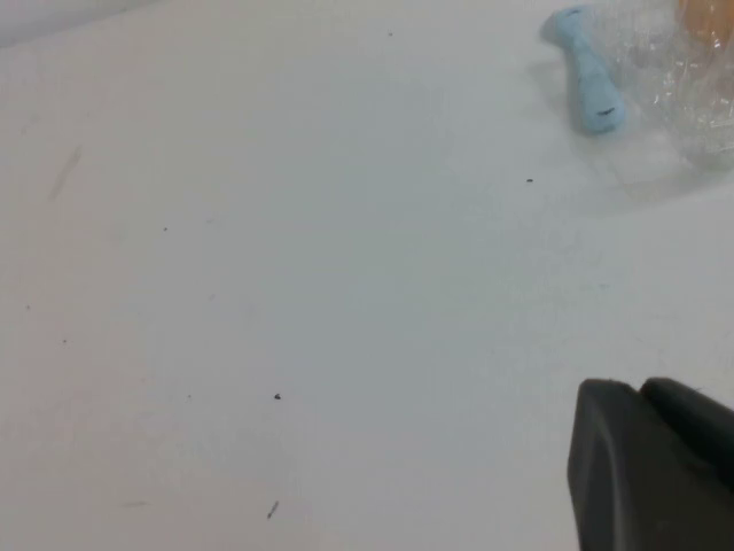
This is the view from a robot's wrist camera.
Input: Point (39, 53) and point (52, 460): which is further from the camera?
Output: point (39, 53)
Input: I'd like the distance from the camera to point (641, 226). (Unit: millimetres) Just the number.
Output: 329
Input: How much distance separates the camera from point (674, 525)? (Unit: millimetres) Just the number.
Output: 69
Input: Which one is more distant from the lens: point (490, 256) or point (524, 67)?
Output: point (524, 67)
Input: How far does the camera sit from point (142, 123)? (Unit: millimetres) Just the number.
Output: 535
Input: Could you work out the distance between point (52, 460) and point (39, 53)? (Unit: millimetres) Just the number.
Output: 539
